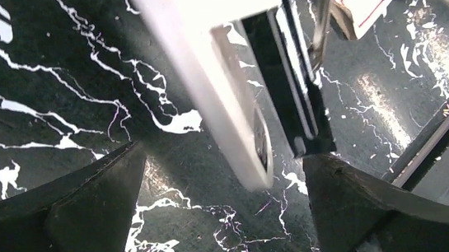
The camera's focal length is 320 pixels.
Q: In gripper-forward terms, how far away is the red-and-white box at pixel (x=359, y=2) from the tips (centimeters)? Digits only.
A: 12.1
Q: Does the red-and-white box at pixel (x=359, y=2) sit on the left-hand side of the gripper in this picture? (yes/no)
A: No.
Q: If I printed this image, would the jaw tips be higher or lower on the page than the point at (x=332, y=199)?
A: Higher.
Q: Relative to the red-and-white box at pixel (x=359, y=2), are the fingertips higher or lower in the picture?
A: Lower.
